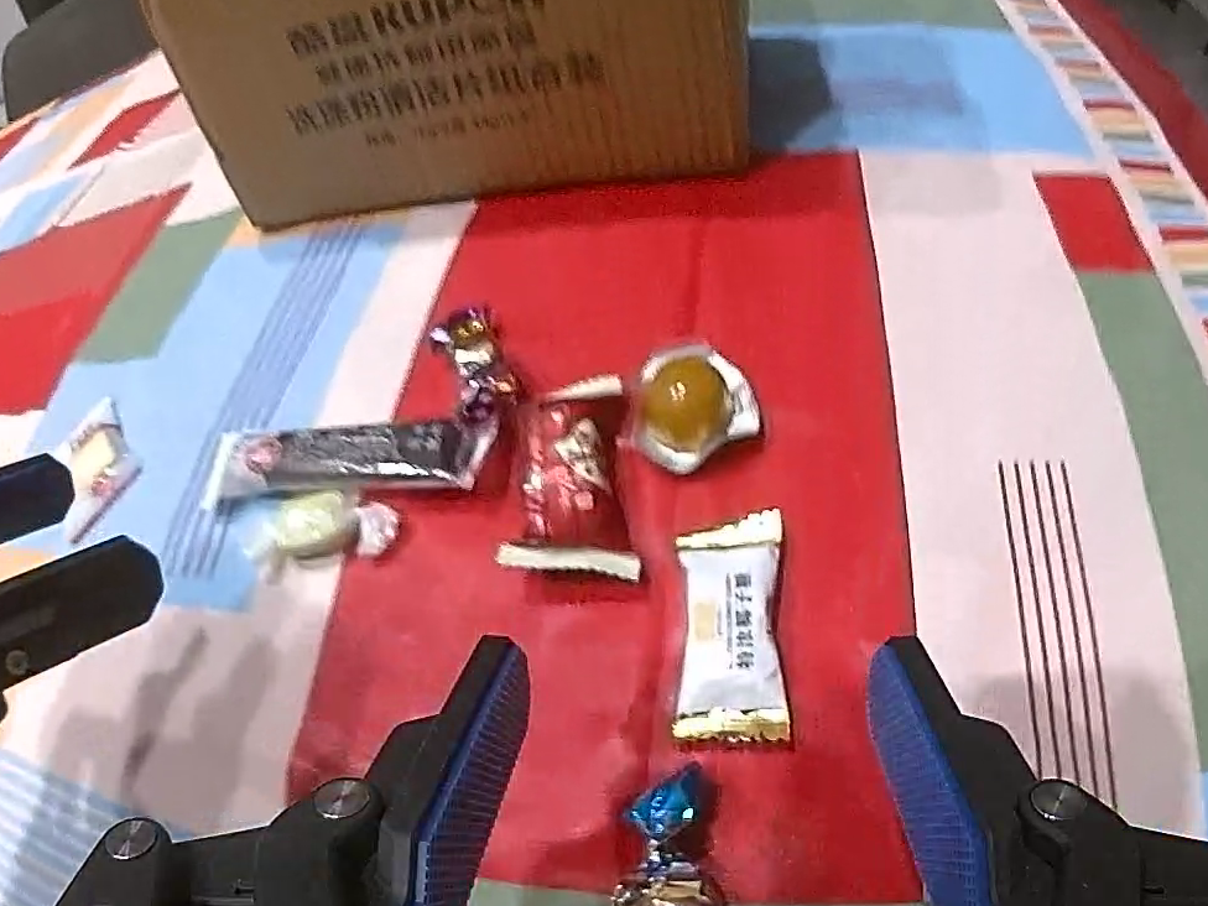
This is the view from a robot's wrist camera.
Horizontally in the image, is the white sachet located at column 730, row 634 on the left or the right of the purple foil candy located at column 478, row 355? right
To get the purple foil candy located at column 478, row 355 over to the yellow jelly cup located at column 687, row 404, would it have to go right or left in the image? right
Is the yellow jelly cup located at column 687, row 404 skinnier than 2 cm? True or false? false
